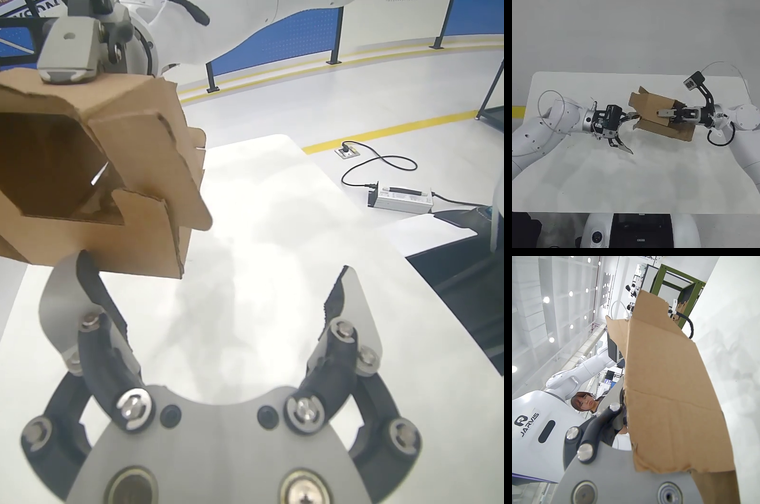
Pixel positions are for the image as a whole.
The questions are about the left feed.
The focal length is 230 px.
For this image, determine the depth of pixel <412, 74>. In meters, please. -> 2.342 meters.
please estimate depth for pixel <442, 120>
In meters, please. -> 1.763 meters.
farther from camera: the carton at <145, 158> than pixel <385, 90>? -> Nope.
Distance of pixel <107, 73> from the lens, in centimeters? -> 10.3 centimeters.
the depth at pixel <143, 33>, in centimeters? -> 17.7 centimeters.
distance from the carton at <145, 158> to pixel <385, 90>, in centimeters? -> 284.3 centimeters.
